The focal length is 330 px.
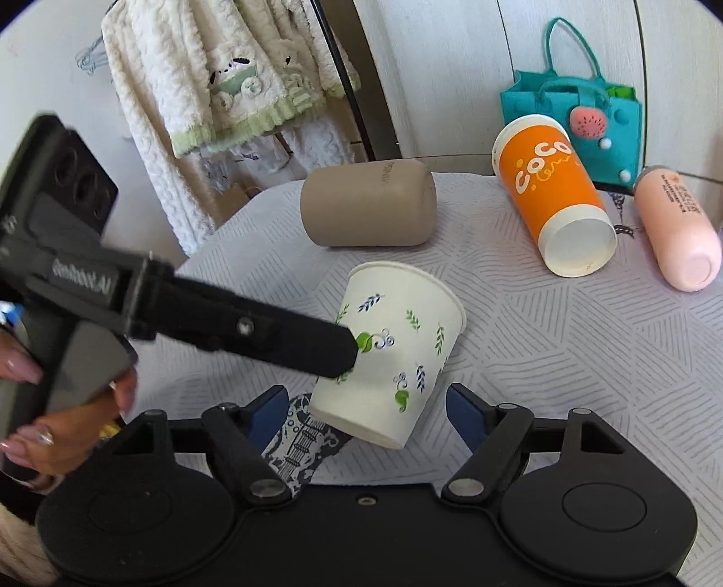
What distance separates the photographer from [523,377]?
17.9 cm

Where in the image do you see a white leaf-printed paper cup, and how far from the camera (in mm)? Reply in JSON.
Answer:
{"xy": [393, 360], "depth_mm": 142}

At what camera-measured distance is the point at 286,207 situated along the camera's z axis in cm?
42.8

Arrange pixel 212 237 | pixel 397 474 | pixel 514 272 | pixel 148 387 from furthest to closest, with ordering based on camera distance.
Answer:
pixel 212 237
pixel 148 387
pixel 514 272
pixel 397 474

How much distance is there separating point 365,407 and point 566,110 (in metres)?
0.663

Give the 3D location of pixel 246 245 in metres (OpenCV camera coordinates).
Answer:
(-0.145, -0.085, 0.389)

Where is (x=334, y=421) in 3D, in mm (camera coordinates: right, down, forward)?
(-13, 45, 136)

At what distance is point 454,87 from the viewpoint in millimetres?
690

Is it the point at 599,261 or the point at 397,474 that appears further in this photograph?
the point at 599,261

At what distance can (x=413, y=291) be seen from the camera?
6.15 inches

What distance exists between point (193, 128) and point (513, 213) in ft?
1.965

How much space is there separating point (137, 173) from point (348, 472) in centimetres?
150.7

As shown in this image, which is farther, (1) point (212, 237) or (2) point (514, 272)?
(1) point (212, 237)

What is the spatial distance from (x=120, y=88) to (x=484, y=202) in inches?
37.59

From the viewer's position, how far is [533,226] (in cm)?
22.1

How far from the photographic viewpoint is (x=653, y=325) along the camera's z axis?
16.7cm

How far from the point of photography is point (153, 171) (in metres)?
0.738

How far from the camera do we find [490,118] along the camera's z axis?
28.12 inches
